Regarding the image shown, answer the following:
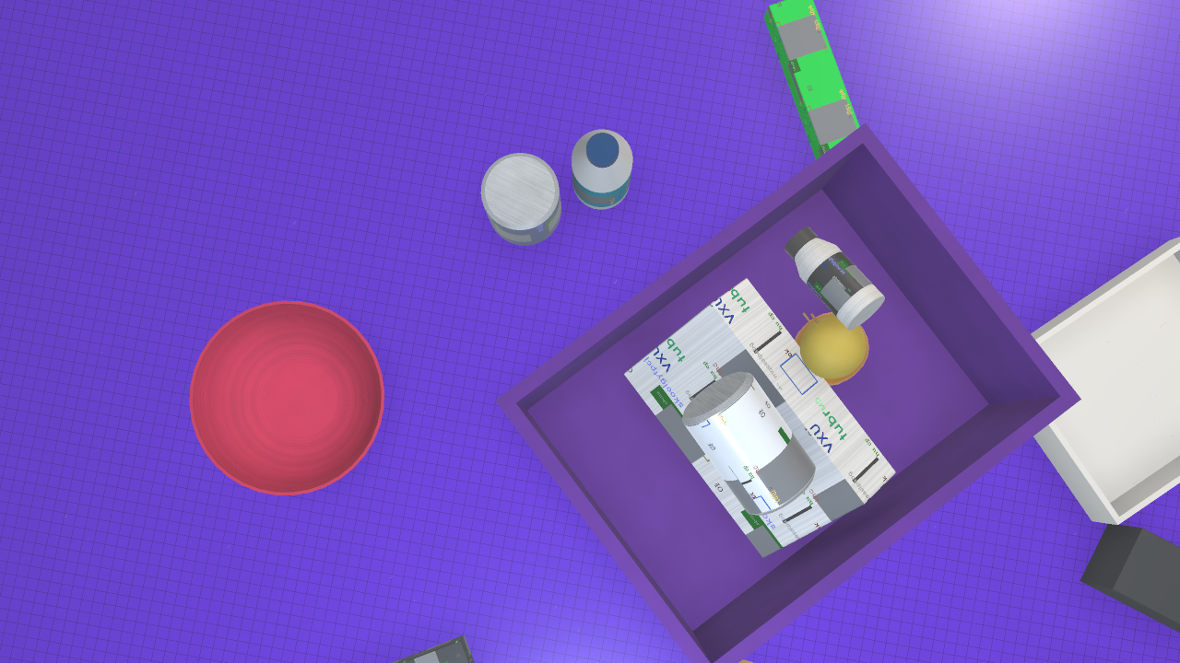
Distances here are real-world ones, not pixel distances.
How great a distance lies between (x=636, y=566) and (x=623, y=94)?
512 mm

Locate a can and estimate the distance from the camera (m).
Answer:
(749, 444), 1.216 m

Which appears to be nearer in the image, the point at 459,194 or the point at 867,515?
the point at 867,515

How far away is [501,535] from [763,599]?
279 mm

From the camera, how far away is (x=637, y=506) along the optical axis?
4.642ft

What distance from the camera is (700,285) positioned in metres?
1.433

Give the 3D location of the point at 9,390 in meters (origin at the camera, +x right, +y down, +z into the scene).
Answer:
(-0.585, 0.060, 1.427)

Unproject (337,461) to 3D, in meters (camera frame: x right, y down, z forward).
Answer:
(-0.248, 0.128, 1.395)

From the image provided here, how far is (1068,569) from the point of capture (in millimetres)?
1413

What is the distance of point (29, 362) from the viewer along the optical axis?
1.430 m

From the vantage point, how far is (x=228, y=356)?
1398mm

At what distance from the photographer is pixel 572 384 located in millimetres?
1425

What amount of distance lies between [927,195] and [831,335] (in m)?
0.269

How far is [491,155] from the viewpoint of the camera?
144.7 cm

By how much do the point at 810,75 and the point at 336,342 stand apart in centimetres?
54.2

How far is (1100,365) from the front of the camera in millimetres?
1427

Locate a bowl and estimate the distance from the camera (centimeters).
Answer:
[287,398], 142.3 centimeters

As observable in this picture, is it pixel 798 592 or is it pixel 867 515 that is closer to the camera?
pixel 798 592

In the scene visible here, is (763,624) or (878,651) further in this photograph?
(878,651)
